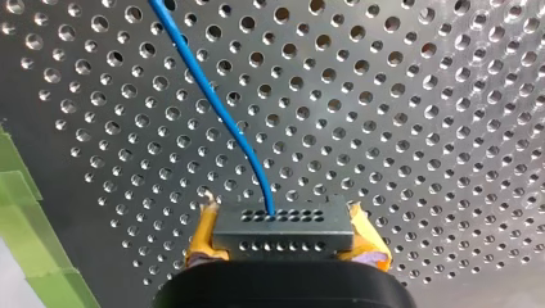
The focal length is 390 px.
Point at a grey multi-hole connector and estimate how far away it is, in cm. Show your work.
Location: (307, 232)
Endpoints: (213, 236), (351, 226)
Apparent size = sqrt((351 - 213)^2 + (236 - 226)^2) = 138 px
Actual size: about 4.1 cm
Depth = focal length * actual size / apparent size = 390 * 4.1 / 138 = 11.6 cm
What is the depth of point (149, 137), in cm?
25.2
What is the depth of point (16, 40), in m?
0.220
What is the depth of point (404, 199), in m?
0.284
